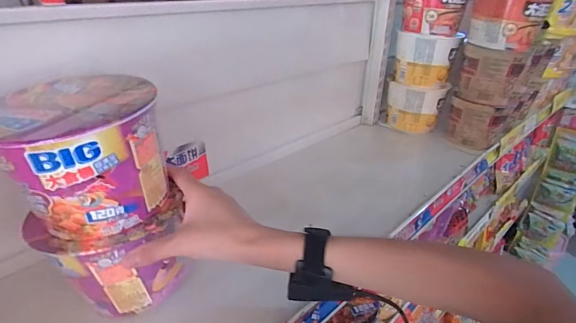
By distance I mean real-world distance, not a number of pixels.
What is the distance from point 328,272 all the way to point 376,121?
64.4cm

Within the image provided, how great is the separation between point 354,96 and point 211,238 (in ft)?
2.008

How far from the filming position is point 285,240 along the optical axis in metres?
0.345

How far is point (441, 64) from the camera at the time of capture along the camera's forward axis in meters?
0.780

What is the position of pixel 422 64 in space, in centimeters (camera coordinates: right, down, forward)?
(28.1, -20.2, 78.3)

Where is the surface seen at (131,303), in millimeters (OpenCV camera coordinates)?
(-161, 147, 387)

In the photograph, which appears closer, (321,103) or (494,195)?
(321,103)

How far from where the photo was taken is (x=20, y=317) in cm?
40.3

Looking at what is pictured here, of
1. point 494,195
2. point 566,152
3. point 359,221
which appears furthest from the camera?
point 566,152

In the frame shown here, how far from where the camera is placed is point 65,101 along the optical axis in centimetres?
35.2

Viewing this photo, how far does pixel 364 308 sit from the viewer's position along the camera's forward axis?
22.89 inches

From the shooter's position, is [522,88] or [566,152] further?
[566,152]

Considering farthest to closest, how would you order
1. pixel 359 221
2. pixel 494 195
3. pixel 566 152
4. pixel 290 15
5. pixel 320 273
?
pixel 566 152 > pixel 494 195 > pixel 290 15 > pixel 359 221 > pixel 320 273

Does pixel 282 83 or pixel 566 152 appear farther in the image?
pixel 566 152

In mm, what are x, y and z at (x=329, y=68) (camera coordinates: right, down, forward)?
(86, -189, 779)

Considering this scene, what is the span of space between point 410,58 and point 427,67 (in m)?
0.040

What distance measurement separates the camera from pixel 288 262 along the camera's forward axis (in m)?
0.344

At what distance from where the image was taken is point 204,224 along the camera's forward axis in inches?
13.80

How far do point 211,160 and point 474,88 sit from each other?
20.83 inches

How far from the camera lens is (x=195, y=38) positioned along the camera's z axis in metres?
0.548

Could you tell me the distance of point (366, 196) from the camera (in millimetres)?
624

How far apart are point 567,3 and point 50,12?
3.602 ft

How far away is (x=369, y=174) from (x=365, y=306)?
0.241m
